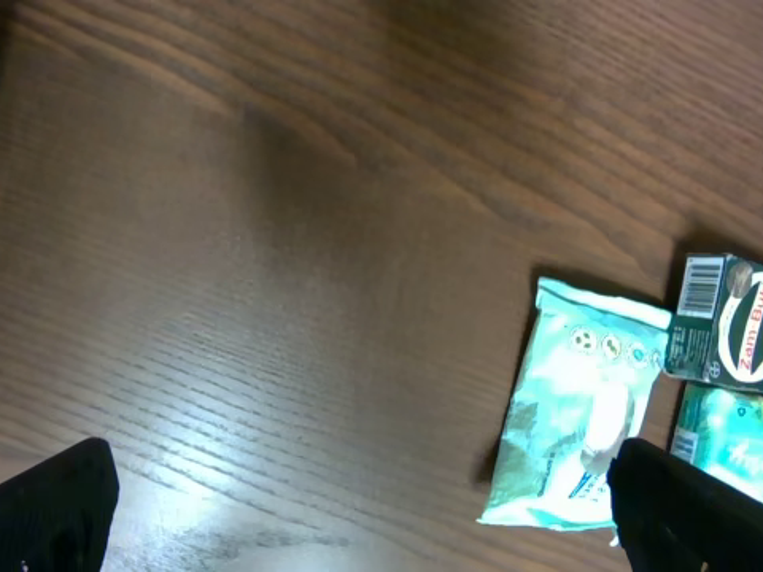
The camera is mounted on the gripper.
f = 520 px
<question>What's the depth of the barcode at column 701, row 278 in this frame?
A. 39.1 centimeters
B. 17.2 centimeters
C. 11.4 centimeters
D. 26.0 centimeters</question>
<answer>D.</answer>
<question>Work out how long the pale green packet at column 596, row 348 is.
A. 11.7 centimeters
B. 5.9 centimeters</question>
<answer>A.</answer>
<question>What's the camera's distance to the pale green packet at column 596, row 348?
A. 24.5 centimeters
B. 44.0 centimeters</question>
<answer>A.</answer>
